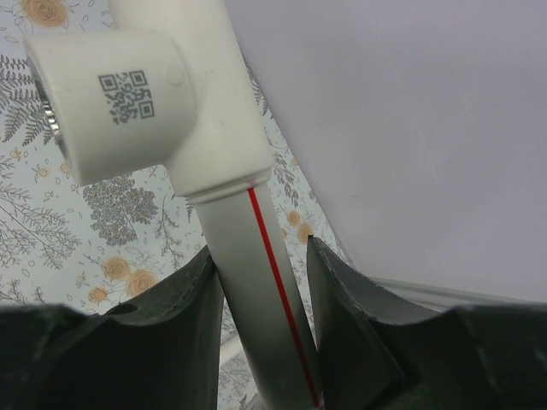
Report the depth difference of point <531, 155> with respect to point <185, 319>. Along the optical axis, point <531, 155> lies beyond point <185, 319> by 305 mm.
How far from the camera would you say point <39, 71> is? The depth of point <39, 71> is 69 mm.
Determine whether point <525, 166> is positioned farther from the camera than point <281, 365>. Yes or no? Yes
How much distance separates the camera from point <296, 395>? Point <296, 395> has a depth from the camera of 116 mm.
